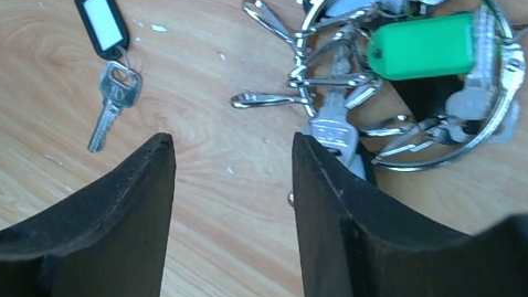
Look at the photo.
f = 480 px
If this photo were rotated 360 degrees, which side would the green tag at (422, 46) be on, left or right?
Right
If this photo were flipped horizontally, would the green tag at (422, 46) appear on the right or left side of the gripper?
Left
